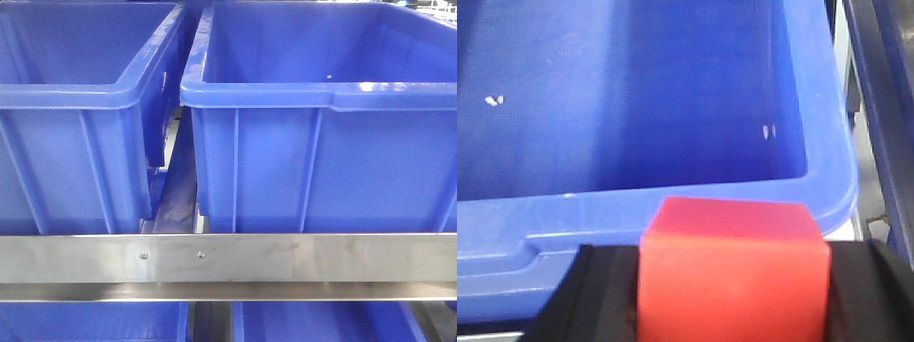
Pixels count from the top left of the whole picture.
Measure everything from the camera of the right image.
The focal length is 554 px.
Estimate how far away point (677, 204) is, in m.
0.11
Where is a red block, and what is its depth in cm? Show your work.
Pixel: (733, 305)
Edge pixels: (638, 306), (825, 313)
Size in the image = √((825 − 638)² + (313 − 306)²) = 187 px
Real size ≈ 3.2 cm
Depth = focal length × real size / size in the image = 554 × 3.2 / 187 = 9.5 cm
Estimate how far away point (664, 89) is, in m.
0.43
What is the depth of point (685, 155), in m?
0.40
